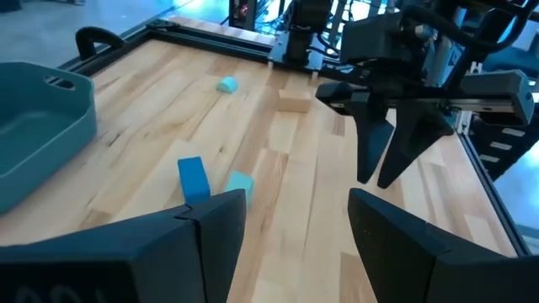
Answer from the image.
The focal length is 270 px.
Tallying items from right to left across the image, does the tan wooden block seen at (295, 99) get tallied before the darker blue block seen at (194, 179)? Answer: yes
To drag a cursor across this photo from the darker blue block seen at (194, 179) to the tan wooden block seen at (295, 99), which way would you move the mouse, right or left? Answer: right
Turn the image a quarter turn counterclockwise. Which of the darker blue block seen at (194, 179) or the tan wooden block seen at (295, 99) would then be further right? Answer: the darker blue block
